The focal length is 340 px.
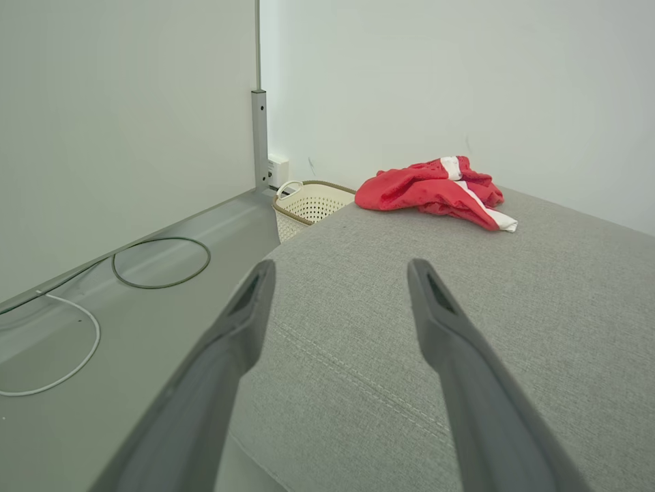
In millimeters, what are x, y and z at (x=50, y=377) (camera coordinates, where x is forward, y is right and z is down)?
(588, -495, 235)

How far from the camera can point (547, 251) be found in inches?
14.44

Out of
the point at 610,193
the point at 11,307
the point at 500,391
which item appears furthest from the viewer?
the point at 11,307

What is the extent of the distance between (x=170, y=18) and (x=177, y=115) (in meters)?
0.193

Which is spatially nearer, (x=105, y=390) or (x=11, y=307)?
(x=105, y=390)

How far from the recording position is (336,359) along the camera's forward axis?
0.932ft

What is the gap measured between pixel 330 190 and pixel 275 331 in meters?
0.695

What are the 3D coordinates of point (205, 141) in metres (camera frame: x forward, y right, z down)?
(0.840, -0.311, -0.264)

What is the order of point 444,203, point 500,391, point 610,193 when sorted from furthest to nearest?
1. point 610,193
2. point 444,203
3. point 500,391

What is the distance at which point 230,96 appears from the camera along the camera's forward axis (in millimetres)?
841

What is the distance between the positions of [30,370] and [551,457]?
0.814m

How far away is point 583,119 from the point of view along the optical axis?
0.581 metres

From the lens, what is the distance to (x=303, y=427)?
0.272 meters

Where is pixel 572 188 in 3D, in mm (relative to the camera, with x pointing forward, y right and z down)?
(632, 479, -113)

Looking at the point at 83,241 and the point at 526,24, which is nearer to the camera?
the point at 526,24

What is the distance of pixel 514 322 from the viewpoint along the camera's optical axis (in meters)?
0.288

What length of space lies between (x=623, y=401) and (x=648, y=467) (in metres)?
0.043

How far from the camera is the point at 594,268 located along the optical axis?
343 millimetres

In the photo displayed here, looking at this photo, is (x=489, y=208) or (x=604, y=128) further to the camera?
(x=604, y=128)

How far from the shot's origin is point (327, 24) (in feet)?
2.612

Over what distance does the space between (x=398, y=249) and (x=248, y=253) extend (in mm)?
668

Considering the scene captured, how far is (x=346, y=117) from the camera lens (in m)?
0.868

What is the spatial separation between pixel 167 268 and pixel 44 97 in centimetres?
45.9
